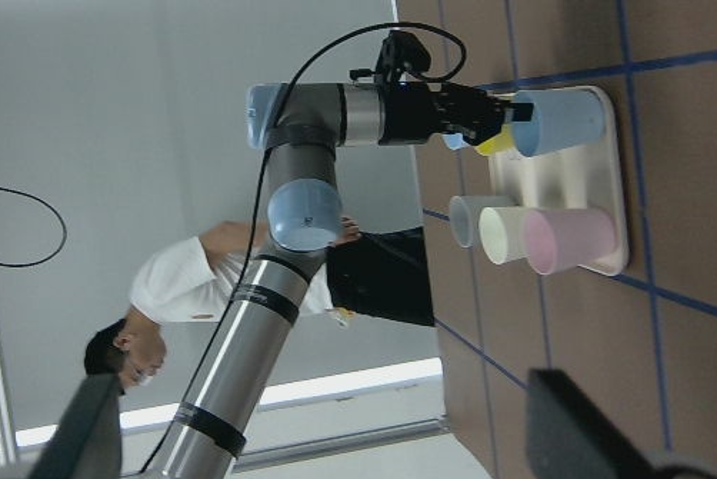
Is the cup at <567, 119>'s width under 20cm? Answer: Yes
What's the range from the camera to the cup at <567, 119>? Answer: ~28.7in
